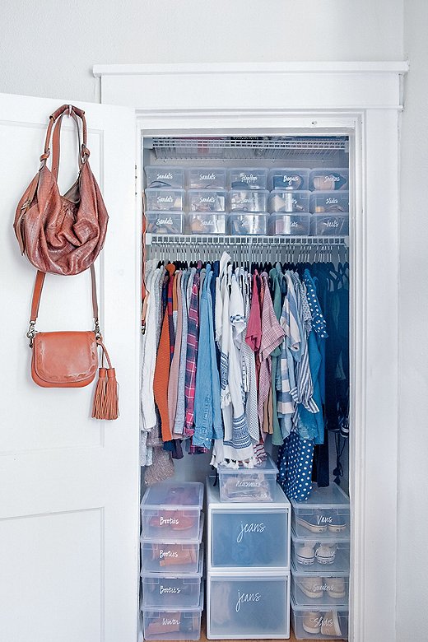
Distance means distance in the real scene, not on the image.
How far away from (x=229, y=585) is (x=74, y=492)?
0.94m

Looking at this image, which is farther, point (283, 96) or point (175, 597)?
point (175, 597)

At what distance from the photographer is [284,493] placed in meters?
2.31

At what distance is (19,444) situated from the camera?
1562mm

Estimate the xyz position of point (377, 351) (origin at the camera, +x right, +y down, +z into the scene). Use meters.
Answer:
(0.56, 0.11, 1.72)

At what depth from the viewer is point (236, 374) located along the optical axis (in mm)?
2166

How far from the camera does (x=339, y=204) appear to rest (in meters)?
2.32

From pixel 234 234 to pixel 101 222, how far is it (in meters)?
0.90

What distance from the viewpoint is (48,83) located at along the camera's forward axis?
1723 millimetres

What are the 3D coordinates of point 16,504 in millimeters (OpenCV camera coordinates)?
(-608, 563, 1551)

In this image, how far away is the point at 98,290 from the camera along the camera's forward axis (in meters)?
1.64

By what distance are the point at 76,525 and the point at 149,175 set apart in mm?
1479

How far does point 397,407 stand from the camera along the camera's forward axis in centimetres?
172

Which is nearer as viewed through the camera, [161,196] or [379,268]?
[379,268]

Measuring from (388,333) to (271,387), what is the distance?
2.23ft

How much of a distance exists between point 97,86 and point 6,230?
0.60 meters

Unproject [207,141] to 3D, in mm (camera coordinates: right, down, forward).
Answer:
(-31, -798, 2238)

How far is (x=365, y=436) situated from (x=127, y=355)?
0.85 metres

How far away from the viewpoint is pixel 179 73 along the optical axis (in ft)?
5.60

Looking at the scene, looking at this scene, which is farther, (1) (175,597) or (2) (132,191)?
(1) (175,597)

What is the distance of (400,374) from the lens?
1.71 m
